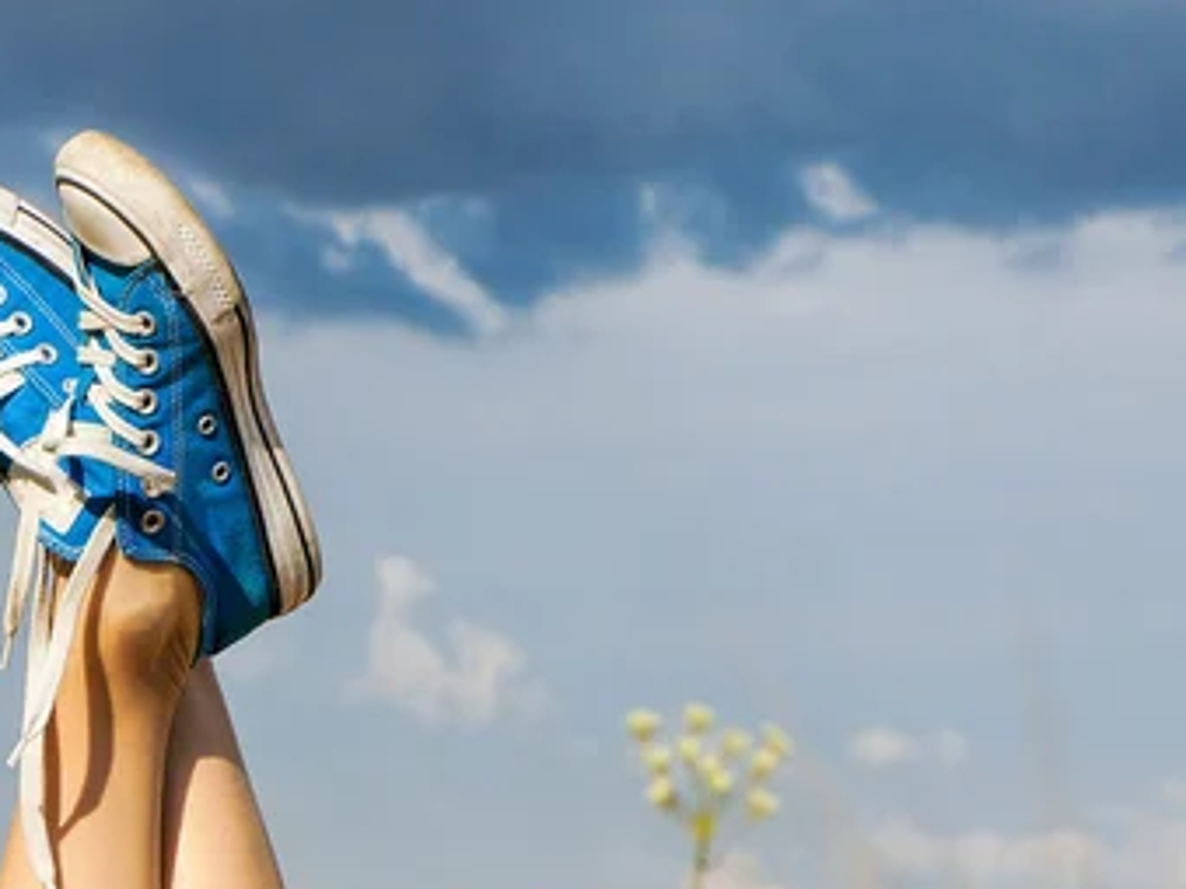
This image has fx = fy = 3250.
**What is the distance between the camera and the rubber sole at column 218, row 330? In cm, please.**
Approximately 147 cm.

